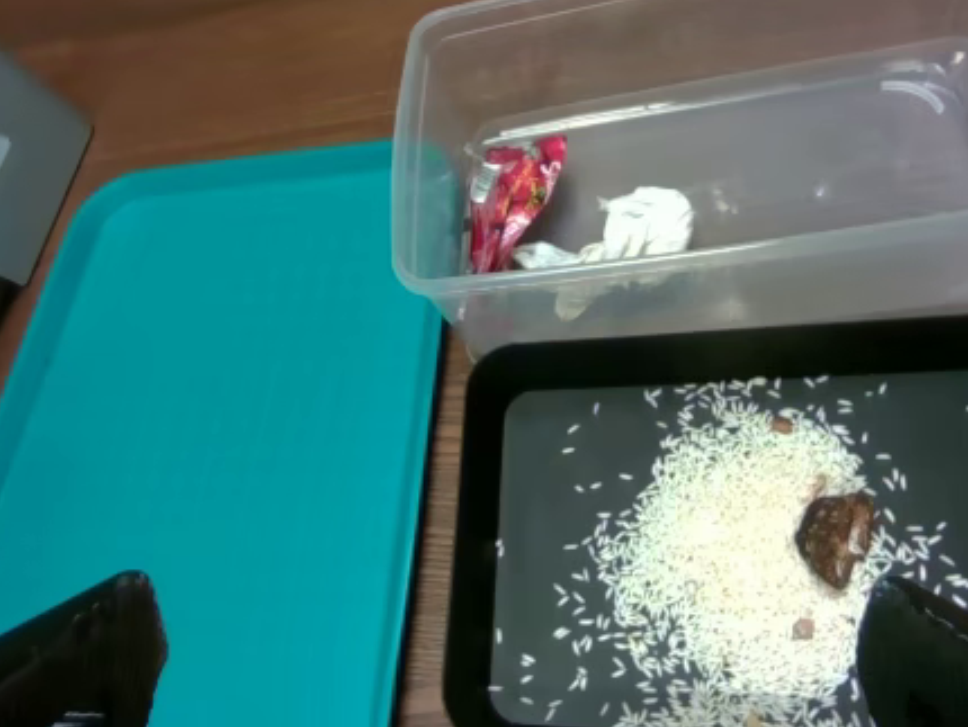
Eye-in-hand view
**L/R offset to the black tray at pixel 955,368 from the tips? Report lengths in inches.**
Right: 8.5 in.

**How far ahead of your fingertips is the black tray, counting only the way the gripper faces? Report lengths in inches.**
9.7 in.

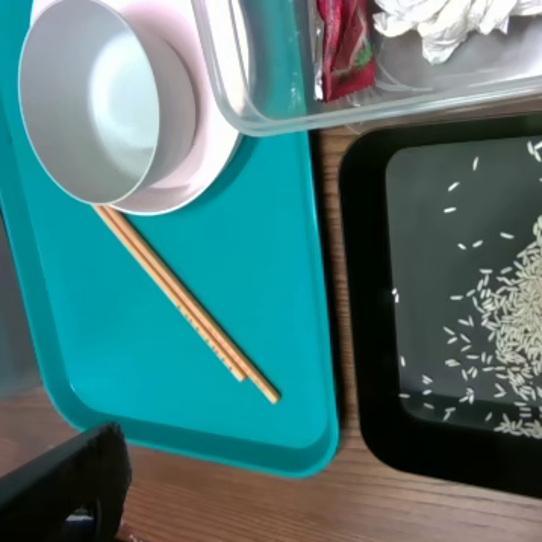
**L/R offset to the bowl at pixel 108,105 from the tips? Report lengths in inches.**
Left: 6.7 in.

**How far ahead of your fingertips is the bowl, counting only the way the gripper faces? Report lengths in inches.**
11.5 in.

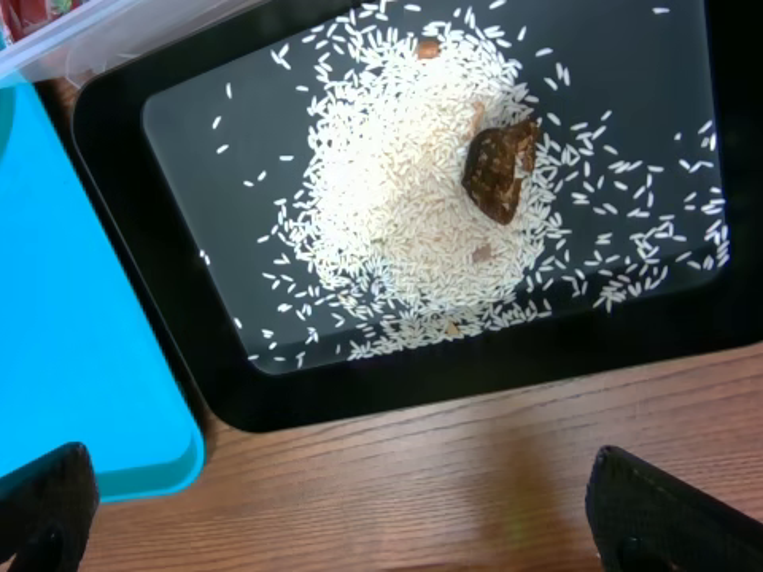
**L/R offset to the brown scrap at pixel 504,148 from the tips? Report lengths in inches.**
Right: 2.6 in.

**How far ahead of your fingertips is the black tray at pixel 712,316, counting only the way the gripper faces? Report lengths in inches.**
5.3 in.

